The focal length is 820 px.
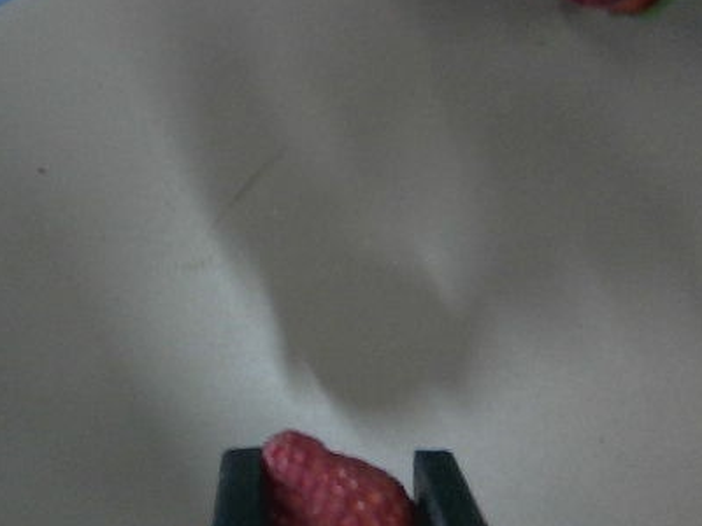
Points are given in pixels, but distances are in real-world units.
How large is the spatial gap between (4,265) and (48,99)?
0.04 m

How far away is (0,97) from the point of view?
0.549ft

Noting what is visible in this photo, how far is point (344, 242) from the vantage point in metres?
0.17

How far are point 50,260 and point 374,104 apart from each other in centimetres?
8.0

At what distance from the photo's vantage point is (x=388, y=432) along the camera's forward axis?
18.5 centimetres

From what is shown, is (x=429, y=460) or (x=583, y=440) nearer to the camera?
(x=429, y=460)

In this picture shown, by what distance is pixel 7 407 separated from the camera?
7.41 inches

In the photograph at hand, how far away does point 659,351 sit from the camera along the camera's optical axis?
0.581ft

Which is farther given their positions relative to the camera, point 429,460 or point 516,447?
point 516,447

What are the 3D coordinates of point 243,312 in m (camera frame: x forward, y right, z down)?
(0.179, -0.024, 0.011)

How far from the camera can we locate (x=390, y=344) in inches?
7.05

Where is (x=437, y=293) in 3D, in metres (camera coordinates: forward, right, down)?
(0.175, 0.018, 0.006)

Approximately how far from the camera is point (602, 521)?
18.9 cm

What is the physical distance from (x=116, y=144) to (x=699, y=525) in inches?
5.93

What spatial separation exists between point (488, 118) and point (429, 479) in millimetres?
70

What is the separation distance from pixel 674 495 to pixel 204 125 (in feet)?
0.42

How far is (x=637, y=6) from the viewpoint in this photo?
0.460 ft

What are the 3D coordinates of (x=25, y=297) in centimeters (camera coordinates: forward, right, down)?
(18.0, -7.4, 0.8)

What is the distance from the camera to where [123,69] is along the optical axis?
165 millimetres

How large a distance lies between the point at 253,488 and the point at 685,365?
0.310 feet
